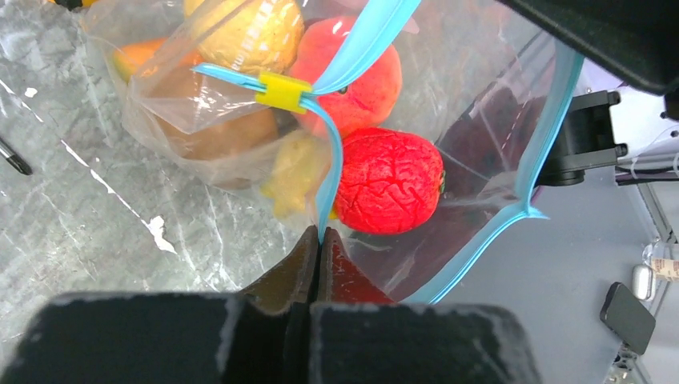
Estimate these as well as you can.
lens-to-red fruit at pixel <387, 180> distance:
18.7 cm
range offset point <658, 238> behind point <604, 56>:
57.1 cm
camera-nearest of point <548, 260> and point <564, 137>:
Point <564, 137>
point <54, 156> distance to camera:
24.7 cm
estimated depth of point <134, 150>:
27.0 cm
